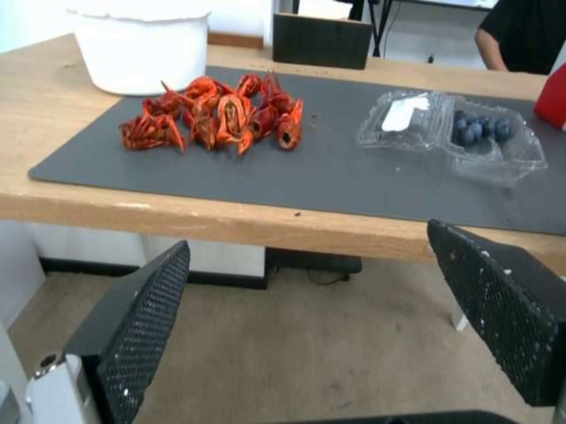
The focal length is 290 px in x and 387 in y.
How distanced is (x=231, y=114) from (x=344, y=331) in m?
0.955

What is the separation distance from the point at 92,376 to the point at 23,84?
0.554m

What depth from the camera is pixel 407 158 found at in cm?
37.1

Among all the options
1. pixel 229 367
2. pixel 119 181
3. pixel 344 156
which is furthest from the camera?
pixel 229 367

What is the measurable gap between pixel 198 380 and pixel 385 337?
0.724 metres

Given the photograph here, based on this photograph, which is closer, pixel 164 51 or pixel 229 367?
pixel 164 51

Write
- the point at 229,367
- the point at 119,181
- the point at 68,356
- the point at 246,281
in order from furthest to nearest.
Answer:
the point at 246,281 > the point at 229,367 > the point at 119,181 > the point at 68,356

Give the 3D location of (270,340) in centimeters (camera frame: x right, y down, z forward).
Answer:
(-5.8, 34.6, 110.4)

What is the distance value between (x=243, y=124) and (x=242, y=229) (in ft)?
0.483

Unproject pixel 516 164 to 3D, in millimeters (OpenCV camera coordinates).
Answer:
(250, -46, 313)

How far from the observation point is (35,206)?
0.848ft

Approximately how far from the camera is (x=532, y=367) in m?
0.073

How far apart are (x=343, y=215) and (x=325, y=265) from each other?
1.089 m

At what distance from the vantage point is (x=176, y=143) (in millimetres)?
337

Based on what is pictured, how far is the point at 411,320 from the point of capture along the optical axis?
1.243 m

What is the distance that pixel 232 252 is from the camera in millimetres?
1220

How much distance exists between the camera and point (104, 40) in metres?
0.395

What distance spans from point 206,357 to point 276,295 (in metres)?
0.357

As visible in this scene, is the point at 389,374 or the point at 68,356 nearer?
the point at 68,356

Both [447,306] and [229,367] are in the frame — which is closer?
[229,367]

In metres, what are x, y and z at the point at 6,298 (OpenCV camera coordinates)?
(-1.017, 0.210, 1.031)

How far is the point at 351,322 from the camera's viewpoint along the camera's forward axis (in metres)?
1.199

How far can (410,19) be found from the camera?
2923 millimetres
